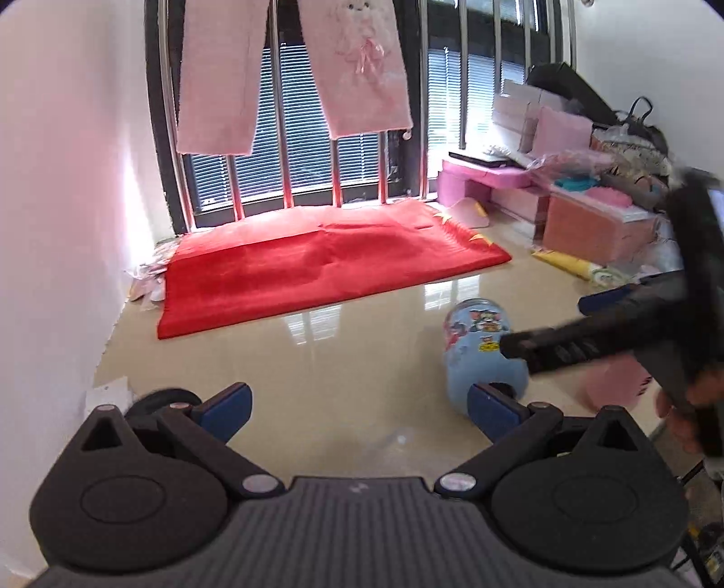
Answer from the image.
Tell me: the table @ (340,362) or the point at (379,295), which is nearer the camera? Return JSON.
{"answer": "table @ (340,362)"}
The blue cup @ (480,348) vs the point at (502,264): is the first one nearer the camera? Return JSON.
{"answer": true}
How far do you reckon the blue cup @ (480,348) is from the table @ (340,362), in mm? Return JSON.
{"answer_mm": 185}
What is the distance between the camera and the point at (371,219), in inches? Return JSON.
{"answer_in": 29.3}
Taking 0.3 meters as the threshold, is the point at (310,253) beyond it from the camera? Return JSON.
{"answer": true}
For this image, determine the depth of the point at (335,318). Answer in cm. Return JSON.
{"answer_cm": 49.8}
